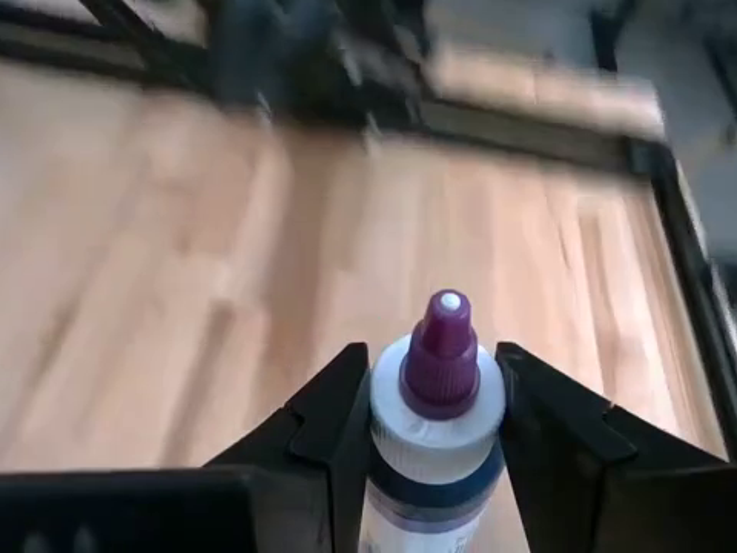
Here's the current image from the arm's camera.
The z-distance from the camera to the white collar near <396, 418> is 90 millimeters.
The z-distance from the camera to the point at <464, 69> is 595 millimeters.
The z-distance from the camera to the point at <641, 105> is 611 millimeters.
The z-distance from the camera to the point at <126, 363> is 346 millimeters.
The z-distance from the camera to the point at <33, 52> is 486 millimeters.
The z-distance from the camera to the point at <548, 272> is 441 millimeters.
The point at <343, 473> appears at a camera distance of 70 millimeters.
